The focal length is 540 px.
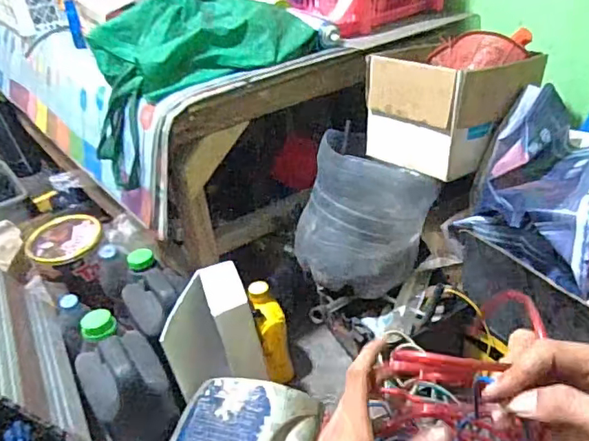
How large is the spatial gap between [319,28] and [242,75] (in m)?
0.191

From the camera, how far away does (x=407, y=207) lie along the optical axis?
970 mm

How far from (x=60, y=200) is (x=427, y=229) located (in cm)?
122.8

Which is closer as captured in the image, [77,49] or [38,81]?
[77,49]

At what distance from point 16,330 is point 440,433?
808mm

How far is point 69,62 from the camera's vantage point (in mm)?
1230

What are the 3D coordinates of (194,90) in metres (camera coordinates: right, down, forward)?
(-0.166, -0.217, 0.900)

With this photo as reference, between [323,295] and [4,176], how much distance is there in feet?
4.450

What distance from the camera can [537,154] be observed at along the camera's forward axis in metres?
0.825

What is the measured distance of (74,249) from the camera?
1108mm

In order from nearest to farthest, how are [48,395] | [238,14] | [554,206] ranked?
[554,206]
[48,395]
[238,14]

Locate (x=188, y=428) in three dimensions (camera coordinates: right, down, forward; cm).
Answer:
(-15.8, 31.2, 80.9)

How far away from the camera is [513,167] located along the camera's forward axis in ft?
2.745

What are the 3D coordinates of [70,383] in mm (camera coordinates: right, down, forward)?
(-391, 286, 958)

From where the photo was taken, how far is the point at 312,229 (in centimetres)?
99.6

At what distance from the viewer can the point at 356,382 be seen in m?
0.430

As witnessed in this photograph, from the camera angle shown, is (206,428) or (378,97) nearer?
(206,428)

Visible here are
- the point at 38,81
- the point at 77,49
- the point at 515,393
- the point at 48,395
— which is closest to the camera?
the point at 515,393

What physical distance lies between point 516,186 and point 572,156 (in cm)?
13.5

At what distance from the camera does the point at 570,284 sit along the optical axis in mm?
779

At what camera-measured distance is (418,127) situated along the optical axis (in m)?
0.909

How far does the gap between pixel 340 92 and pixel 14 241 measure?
1186 millimetres

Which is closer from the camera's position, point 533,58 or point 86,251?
point 533,58
